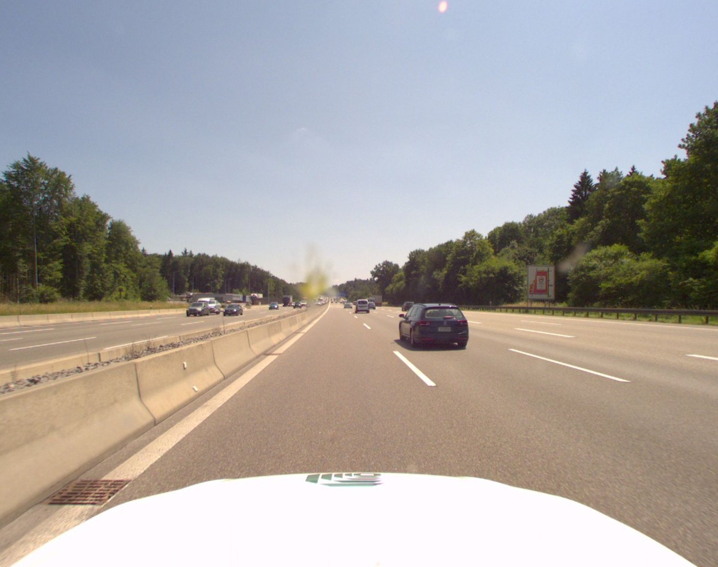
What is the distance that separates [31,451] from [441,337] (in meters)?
10.7

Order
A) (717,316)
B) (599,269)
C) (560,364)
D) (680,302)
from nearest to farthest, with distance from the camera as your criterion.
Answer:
(560,364), (717,316), (680,302), (599,269)

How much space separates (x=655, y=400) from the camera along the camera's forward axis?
7.04 m

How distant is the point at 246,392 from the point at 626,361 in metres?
8.98

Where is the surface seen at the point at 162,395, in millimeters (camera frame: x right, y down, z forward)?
(-2766, 1557, 6286)

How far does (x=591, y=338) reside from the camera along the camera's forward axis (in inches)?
698

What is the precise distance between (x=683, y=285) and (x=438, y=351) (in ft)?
93.9

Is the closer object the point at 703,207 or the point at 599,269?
the point at 703,207

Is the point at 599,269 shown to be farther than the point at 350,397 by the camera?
Yes

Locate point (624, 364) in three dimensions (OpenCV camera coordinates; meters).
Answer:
(5.98, 1.83, 10.72)

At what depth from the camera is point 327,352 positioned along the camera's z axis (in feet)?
46.9

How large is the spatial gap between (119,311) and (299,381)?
56306 mm

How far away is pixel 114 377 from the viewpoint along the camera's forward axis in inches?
201

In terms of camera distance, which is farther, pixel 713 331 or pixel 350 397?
pixel 713 331

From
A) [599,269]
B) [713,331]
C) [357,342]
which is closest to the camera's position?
[357,342]

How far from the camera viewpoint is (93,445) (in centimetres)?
432

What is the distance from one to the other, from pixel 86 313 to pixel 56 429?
151 ft

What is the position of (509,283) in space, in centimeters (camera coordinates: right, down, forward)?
(2343, 7, 7400)

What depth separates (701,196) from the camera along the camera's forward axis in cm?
3935

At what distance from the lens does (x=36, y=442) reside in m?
3.70

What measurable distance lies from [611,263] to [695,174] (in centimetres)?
971

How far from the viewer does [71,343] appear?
19.1m

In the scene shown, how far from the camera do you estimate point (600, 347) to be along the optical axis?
14.5m
